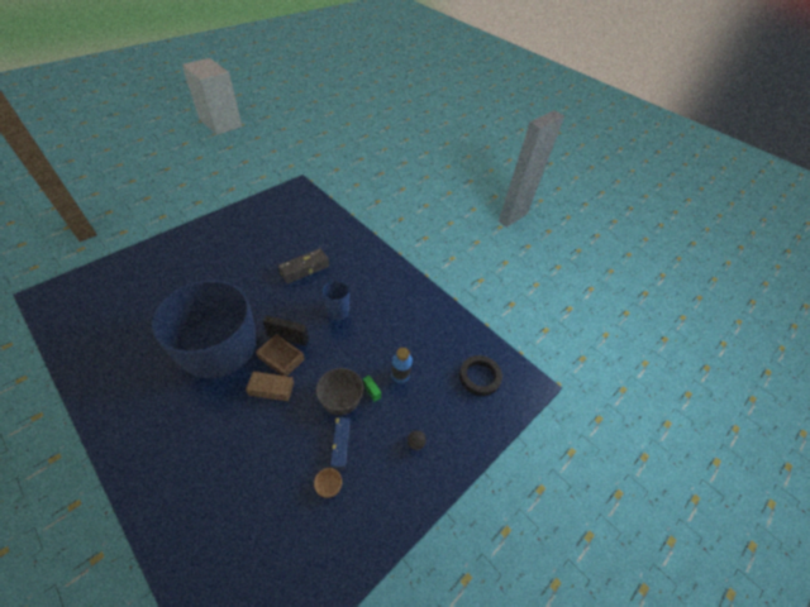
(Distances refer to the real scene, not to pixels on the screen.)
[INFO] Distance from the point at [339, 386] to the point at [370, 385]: 83 mm
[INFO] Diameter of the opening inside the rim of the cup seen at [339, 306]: 68 mm
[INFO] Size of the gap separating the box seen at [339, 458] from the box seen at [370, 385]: 78 mm
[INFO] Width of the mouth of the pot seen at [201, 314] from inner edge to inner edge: 206 mm
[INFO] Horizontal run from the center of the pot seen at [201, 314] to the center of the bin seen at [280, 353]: 172 mm
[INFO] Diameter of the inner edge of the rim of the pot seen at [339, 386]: 106 mm
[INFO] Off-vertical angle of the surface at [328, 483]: 89 deg
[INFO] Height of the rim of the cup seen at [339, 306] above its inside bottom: 91 mm
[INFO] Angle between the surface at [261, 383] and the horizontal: 1 deg
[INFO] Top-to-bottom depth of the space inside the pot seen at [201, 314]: 134 mm
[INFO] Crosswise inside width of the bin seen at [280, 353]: 59 mm
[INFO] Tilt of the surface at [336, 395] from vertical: 90 deg
